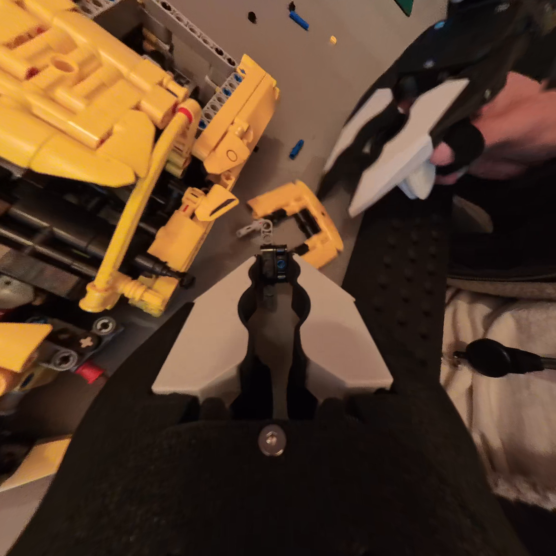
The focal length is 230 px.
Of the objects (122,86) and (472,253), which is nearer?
(122,86)

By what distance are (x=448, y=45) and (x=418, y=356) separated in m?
0.222

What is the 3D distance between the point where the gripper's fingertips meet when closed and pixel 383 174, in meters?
0.091

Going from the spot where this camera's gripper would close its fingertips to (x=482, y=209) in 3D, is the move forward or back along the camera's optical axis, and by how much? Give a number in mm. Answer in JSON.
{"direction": "forward", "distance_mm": 148}

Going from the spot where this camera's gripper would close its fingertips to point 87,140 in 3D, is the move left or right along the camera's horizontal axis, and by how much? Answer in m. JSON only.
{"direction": "left", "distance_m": 0.059}

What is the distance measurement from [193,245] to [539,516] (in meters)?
0.279

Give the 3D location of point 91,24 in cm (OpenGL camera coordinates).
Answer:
(-6.6, 9.0, -8.3)

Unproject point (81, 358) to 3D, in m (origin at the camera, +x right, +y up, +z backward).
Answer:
(-0.079, -0.033, -0.094)

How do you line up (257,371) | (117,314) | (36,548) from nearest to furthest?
(36,548)
(117,314)
(257,371)

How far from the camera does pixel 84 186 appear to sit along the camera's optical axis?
0.092 m

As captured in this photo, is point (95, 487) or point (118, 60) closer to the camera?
point (95, 487)

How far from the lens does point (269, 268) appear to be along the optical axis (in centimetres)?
14.0

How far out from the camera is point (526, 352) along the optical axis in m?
0.195

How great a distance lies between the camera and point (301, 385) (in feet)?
0.507

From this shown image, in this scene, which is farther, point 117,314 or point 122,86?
point 117,314

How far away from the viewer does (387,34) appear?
0.376 meters

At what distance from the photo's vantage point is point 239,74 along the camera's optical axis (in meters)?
0.141

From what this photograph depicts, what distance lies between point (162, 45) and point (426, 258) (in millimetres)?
256

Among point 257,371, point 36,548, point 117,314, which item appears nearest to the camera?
point 36,548

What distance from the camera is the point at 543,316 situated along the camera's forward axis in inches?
8.38

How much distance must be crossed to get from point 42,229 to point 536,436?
332mm

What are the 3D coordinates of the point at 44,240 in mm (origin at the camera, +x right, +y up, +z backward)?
(-81, 13, -81)

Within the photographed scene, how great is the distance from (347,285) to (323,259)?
2.9 centimetres

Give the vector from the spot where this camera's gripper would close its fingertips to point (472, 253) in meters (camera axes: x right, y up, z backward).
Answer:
(0.216, 0.012, -0.106)

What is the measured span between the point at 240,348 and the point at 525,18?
0.805 ft

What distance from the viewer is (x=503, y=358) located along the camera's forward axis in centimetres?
19.9

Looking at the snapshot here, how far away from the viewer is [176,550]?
37 millimetres
